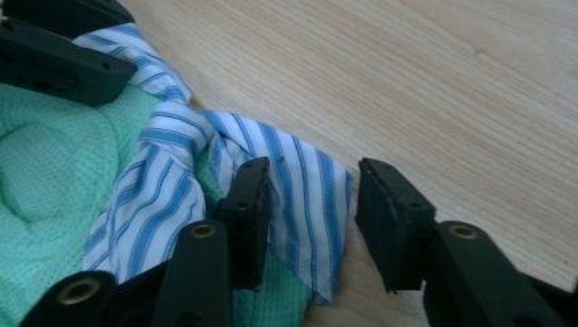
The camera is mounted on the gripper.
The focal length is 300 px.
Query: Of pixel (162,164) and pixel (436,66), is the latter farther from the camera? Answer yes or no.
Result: Yes
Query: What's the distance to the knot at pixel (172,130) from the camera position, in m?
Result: 0.095 m
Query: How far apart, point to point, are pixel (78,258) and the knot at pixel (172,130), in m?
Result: 0.062 m
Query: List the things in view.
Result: There is a blue and white striped cloth, a textured green fabric, black gripper parts and a light wood-grain surface.
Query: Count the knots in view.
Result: There is one knot.
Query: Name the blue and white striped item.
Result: A knotted piece of cloth
